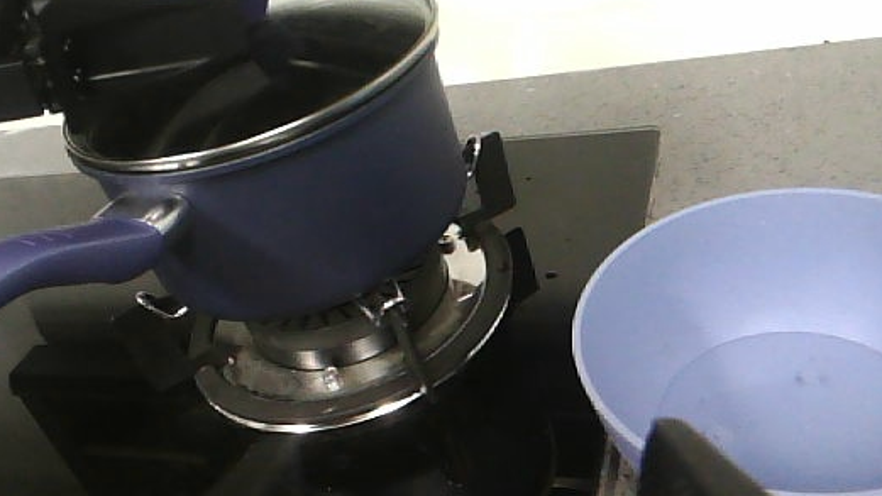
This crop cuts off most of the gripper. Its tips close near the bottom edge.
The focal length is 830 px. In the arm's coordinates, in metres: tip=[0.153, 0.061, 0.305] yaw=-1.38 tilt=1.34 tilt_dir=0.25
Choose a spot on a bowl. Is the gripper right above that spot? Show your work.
Bowl: pixel (823, 329)
Going straight down, the gripper lands: below the image
Offset right in the image ≈ 0.111 m
Offset up in the image ≈ 0.183 m
Image right, in the arm's axes = (cos(yaw), sin(yaw)) = (cos(-1.38), sin(-1.38)) = (0.190, -0.982)
Image up, in the arm's axes = (-sin(yaw), cos(yaw)) = (0.982, 0.190)
Move = offset right × image right + offset up × image up = 0.111 × (0.190, -0.982) + 0.183 × (0.982, 0.190) = (0.201, -0.074) m
New position = tip + move = (0.153, 0.061) + (0.201, -0.074) = (0.354, -0.013) m
Distance to move = √(0.201² + (-0.074)²) = 0.214 m
Lined up (within 0.02 m)? 0.214 ≥ 0.02, so no
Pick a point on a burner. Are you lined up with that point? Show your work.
Burner: pixel (344, 364)
Going straight down, the gripper lands: below the image
Offset right in the image ≈ -0.102 m
Offset up in the image ≈ 0.227 m
Image right, in the arm's axes = (cos(yaw), sin(yaw)) = (cos(-1.38), sin(-1.38)) = (0.190, -0.982)
Image up, in the arm's axes = (-sin(yaw), cos(yaw)) = (0.982, 0.190)
Move = offset right × image right + offset up × image up = -0.102 × (0.190, -0.982) + 0.227 × (0.982, 0.190) = (0.204, 0.143) m
New position = tip + move = (0.153, 0.061) + (0.204, 0.143) = (0.357, 0.204) m
Distance to move = √(0.204² + 0.143²) = 0.249 m
Lined up (within 0.02 m)? 0.249 ≥ 0.02, so no
